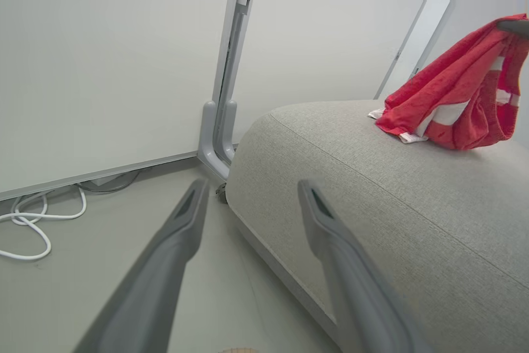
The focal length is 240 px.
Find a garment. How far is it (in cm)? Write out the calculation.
Location: (454, 106)
Edges: (440, 56), (504, 139)
Span in pixels = √((504 - 440)² + (139 - 56)²) = 105 px
Physical span ≈ 16.5 cm
Distance = focal length × physical span / span in pixels = 240 × 16.5 / 105 = 37.7 cm
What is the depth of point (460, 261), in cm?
25.1
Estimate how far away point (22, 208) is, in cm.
52.0
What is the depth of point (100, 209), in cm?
58.1
